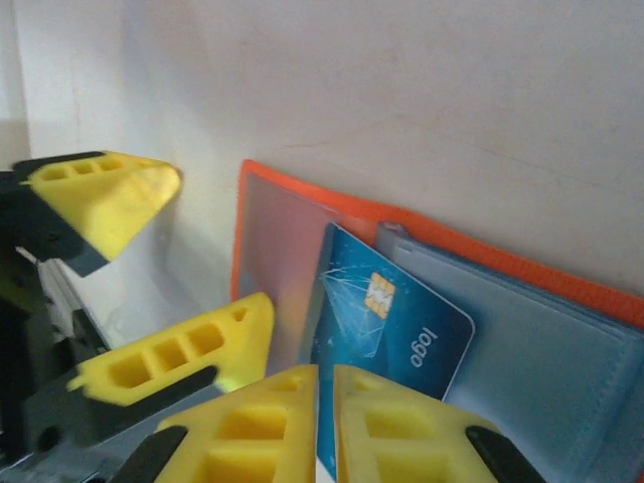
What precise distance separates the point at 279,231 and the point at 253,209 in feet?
0.061

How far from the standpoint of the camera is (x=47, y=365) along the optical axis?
0.145 metres

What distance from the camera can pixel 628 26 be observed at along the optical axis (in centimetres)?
7.1

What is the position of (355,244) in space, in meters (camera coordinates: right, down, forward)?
(0.010, 0.001, 0.116)

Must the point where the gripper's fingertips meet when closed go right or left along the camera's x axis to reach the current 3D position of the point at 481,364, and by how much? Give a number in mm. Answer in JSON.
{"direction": "right", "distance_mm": 36}

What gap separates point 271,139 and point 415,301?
83mm

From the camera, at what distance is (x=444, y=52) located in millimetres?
96

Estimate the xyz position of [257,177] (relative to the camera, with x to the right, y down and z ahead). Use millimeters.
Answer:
(-25, -25, 155)

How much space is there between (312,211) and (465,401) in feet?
0.239

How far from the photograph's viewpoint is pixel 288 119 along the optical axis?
5.52 inches

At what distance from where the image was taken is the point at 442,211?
0.104 metres

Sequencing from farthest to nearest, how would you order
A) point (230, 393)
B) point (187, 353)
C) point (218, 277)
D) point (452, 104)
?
point (218, 277) > point (187, 353) > point (452, 104) > point (230, 393)

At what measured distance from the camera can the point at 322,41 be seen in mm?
123

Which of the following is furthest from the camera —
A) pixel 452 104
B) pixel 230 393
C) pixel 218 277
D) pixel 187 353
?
pixel 218 277

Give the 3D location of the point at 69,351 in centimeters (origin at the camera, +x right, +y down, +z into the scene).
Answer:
(-10.3, 4.5, 16.1)

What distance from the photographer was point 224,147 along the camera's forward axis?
0.565 feet

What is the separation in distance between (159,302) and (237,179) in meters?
0.132

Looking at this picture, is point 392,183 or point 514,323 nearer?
point 514,323

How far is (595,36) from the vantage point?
0.245 feet

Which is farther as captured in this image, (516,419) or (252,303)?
(252,303)

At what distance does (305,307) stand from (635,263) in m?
0.095

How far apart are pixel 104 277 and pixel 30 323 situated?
20.7 centimetres

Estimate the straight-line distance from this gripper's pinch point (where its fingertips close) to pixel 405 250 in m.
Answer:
0.039

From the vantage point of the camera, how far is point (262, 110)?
0.150 metres

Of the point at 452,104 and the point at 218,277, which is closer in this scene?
the point at 452,104

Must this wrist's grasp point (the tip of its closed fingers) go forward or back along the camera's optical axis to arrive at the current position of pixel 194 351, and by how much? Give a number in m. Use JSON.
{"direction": "forward", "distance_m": 0.029}

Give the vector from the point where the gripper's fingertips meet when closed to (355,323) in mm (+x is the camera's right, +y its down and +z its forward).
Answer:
(9, -9, 26)
